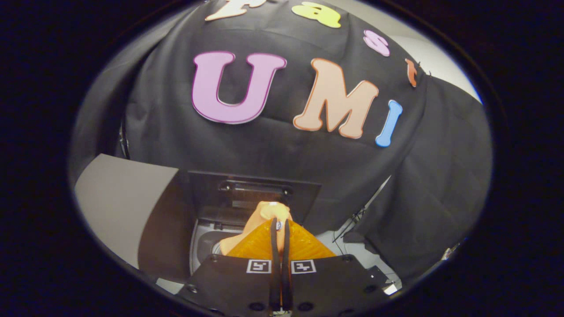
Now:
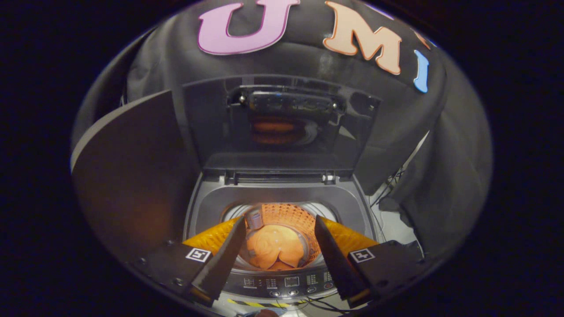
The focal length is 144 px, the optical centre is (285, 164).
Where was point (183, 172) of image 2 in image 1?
[187, 221]
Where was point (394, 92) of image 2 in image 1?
[352, 154]
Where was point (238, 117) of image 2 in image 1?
[224, 195]
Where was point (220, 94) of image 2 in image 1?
[214, 180]
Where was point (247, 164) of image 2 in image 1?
[229, 218]
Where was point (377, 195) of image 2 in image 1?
[341, 230]
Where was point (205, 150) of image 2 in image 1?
[201, 208]
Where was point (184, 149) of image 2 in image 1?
[188, 207]
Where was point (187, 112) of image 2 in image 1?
[191, 186]
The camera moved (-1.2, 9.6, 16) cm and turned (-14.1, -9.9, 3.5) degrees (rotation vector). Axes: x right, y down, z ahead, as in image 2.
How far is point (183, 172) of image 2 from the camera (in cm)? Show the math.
Match in image 1: (187, 221)
Lens distortion: too large to triangulate
Depth by eye: about 22.7 cm
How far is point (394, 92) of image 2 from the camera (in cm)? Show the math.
Match in image 1: (352, 154)
Lens distortion: too large to triangulate
Depth by eye: about 35.0 cm
